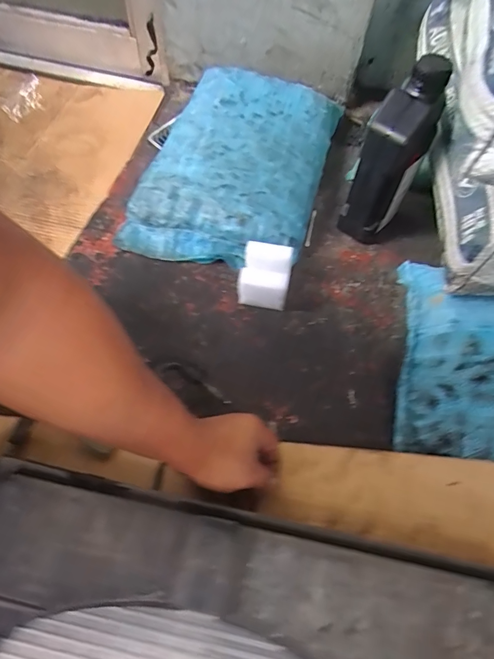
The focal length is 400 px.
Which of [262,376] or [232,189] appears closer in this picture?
[262,376]

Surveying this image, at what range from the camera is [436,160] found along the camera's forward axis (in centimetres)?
54.9

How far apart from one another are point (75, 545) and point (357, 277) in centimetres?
48.5

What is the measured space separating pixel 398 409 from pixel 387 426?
0.025 meters

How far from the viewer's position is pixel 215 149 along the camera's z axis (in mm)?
633

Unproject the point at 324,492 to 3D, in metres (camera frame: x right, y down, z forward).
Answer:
(0.087, 0.183, 0.453)

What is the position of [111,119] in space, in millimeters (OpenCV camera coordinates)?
(-284, -440, 849)

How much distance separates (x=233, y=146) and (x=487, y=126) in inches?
15.22

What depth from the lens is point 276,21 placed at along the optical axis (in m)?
0.700

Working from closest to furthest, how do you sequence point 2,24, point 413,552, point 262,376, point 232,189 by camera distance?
1. point 413,552
2. point 262,376
3. point 232,189
4. point 2,24

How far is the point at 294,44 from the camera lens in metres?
0.694

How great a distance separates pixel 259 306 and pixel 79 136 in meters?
0.576

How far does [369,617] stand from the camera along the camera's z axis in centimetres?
34.3

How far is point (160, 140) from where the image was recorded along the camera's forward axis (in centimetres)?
74.3

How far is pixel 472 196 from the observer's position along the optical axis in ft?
1.545

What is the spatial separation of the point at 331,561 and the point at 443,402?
0.711ft

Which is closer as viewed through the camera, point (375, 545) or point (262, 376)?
point (375, 545)

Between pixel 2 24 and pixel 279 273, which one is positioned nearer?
pixel 279 273

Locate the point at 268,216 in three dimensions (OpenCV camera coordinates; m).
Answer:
(0.032, -0.165, 0.592)

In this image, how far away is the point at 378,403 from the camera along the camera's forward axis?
517 mm

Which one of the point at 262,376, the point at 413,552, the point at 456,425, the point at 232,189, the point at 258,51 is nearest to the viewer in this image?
the point at 413,552

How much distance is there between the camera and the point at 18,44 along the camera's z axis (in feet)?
2.965

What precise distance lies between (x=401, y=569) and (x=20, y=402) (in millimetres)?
349
